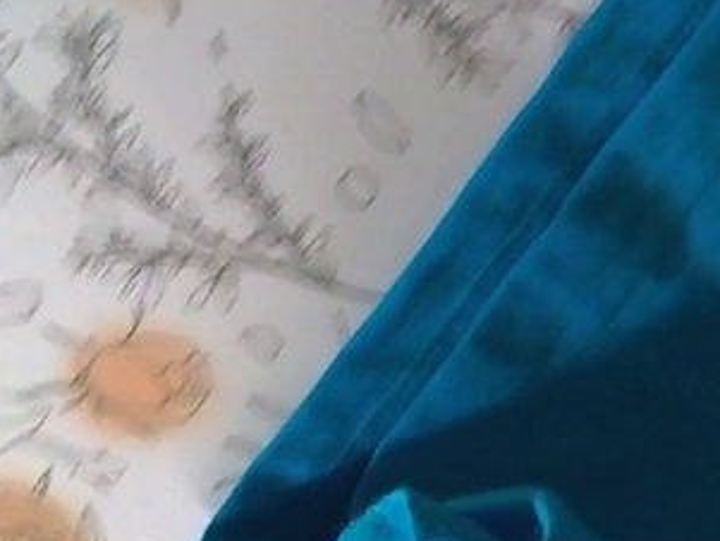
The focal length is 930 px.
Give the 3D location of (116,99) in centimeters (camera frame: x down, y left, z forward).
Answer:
(-2.6, 3.7, 15.2)

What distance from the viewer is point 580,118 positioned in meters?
0.155

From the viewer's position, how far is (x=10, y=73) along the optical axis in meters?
0.151

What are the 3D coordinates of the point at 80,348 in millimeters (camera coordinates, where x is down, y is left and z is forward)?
(13, 45, 158)

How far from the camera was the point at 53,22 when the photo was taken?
0.493 feet

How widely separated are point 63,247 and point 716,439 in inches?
4.62

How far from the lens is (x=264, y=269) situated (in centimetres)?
15.8

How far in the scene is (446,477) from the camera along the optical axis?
16.2 centimetres

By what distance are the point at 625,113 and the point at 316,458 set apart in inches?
3.10

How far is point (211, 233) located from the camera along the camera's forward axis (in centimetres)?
15.6

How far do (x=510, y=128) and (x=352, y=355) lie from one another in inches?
1.84

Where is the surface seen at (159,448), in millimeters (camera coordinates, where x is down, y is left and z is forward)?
(30, 34, 162)

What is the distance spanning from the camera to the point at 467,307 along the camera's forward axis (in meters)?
0.158

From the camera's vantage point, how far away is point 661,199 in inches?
6.11

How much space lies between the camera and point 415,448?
161 mm

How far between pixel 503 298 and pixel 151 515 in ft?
0.233
